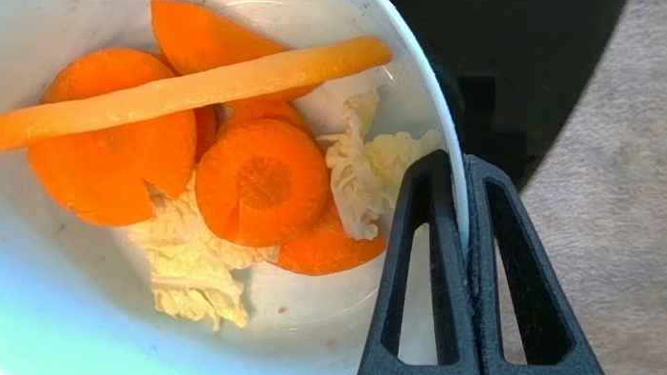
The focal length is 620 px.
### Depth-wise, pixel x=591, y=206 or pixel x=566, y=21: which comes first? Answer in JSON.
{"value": "pixel x=566, y=21"}

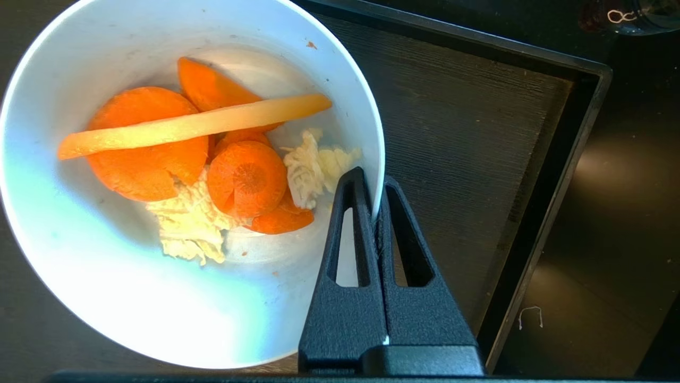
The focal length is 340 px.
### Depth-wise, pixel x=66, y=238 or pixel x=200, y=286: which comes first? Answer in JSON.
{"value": "pixel x=66, y=238"}

